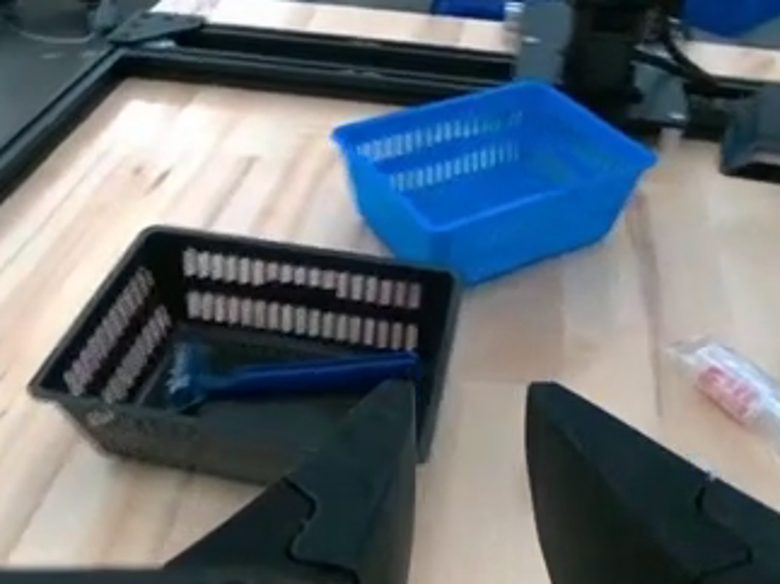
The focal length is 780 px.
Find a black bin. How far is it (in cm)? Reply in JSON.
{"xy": [259, 300], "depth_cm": 38.1}
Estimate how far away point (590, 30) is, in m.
0.535
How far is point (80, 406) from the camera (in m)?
0.293
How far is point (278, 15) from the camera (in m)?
0.696
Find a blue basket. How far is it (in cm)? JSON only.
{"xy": [496, 174], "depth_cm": 51.3}
